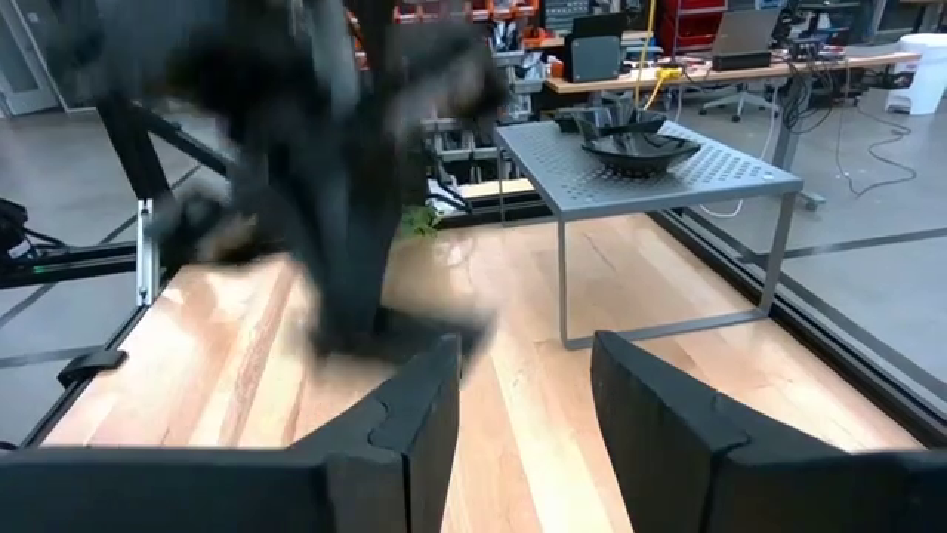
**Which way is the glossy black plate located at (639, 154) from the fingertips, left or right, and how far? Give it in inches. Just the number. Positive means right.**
5.6

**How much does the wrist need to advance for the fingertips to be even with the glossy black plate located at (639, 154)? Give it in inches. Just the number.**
14.3

